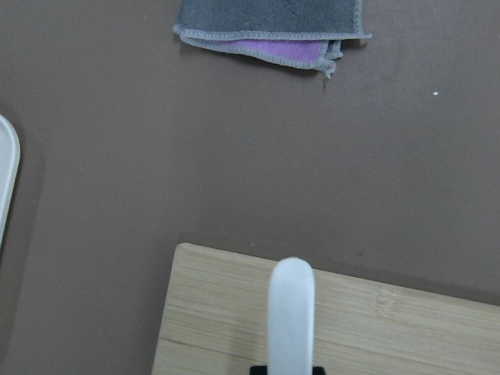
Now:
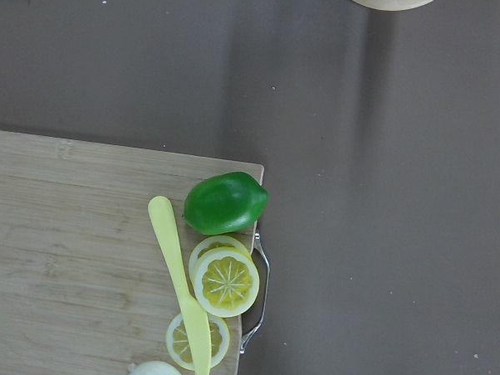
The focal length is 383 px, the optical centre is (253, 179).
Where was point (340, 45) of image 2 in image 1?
out of view
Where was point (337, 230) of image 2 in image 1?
out of view
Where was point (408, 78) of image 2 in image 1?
out of view
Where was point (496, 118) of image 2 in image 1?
out of view
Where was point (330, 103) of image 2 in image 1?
out of view
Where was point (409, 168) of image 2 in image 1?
out of view
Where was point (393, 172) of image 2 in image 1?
out of view
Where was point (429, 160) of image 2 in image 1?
out of view
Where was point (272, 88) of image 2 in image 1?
out of view
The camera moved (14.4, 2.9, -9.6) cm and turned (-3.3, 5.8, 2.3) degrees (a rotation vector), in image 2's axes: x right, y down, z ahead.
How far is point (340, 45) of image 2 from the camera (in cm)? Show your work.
Same point in image 1: out of view, so can't triangulate
Estimated depth ≈ 36.6 cm
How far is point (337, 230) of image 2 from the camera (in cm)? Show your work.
Same point in image 1: out of view, so can't triangulate
Estimated depth ≈ 36.1 cm
